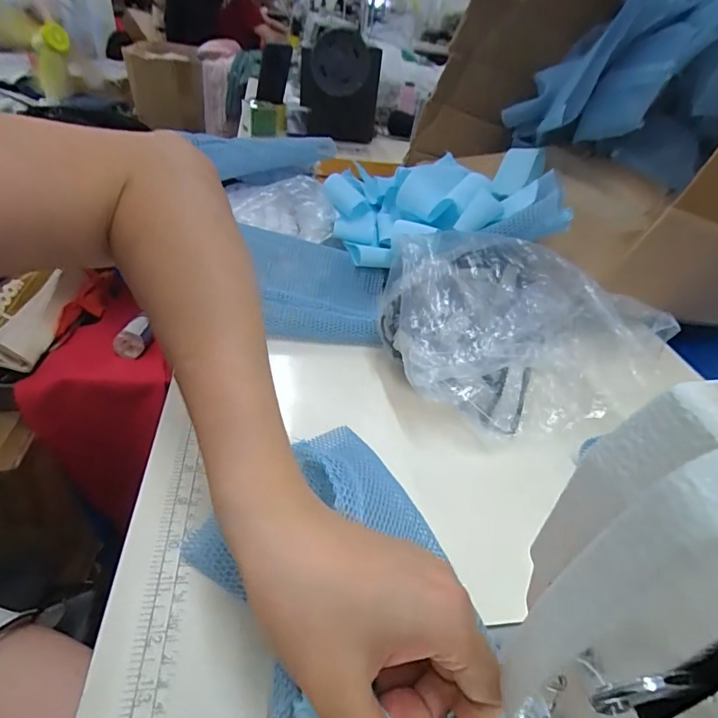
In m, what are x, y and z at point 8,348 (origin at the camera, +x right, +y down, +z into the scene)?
(-0.468, -0.015, 0.606)

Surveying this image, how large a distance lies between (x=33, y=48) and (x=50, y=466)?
5.858 feet

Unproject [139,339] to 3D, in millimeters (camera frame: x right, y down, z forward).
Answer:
(-304, -27, 629)

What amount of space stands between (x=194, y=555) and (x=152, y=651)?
0.173 ft

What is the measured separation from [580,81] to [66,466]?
0.854 metres

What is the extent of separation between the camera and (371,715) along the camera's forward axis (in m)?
0.179

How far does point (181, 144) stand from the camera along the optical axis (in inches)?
11.08

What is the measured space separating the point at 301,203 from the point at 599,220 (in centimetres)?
38.6

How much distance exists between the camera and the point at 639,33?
0.514 metres

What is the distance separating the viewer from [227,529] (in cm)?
18.7

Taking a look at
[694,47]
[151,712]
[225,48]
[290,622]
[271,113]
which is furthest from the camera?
[225,48]

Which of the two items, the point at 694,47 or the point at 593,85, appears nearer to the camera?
the point at 694,47

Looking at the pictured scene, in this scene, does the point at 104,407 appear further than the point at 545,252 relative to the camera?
Yes

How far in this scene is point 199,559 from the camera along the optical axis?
0.899 ft

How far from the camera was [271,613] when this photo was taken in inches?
7.13

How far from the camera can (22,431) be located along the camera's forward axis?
58.0cm

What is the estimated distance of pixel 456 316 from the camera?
35.6 cm

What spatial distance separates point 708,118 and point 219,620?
2.102ft

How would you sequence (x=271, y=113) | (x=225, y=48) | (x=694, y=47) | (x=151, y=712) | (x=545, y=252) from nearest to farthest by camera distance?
(x=151, y=712) → (x=545, y=252) → (x=694, y=47) → (x=271, y=113) → (x=225, y=48)

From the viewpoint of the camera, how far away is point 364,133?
1026 mm

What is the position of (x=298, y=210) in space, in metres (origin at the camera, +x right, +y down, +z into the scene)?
(-0.073, -0.178, 0.544)

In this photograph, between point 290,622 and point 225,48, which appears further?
point 225,48

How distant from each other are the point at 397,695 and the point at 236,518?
0.361ft
